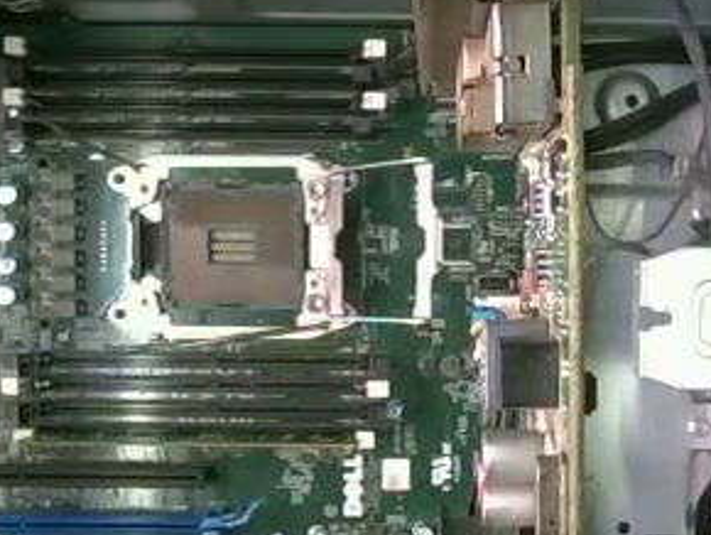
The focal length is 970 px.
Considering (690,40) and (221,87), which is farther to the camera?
(221,87)

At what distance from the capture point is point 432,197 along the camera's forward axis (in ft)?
1.336

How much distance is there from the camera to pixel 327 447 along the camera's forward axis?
40.6 cm

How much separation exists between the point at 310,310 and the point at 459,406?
0.244 ft

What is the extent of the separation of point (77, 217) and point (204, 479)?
121 millimetres

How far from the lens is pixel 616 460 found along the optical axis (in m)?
0.412

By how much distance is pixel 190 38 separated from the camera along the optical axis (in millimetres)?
417

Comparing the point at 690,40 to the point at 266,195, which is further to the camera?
the point at 266,195

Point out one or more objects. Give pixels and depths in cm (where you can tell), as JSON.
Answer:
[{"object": "motherboard", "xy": [395, 411], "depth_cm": 40.3}, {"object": "gpu", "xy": [562, 364]}]

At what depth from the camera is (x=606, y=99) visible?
42.0 centimetres

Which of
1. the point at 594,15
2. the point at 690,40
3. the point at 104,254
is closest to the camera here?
the point at 690,40

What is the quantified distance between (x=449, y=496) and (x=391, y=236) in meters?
0.113

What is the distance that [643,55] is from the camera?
1.363 ft

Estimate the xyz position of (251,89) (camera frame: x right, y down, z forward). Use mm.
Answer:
(-42, -73, 411)

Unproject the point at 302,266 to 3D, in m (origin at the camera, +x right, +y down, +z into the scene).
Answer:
(-0.021, 0.000, 0.407)

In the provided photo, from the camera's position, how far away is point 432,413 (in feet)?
1.326

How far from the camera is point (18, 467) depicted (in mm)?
414

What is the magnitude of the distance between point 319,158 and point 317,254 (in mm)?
40
